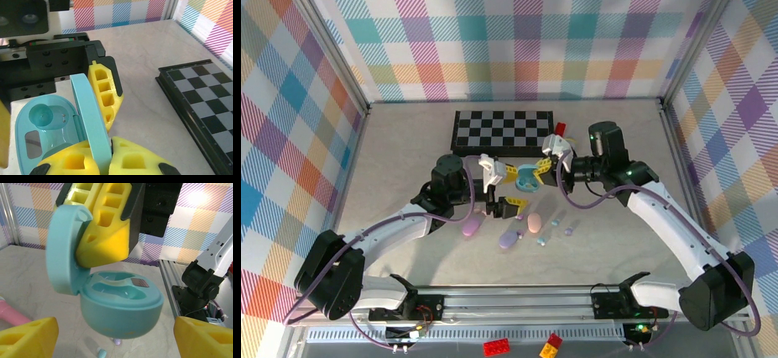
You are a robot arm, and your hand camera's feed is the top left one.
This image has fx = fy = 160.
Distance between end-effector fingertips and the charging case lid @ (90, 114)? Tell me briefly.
33 mm away.
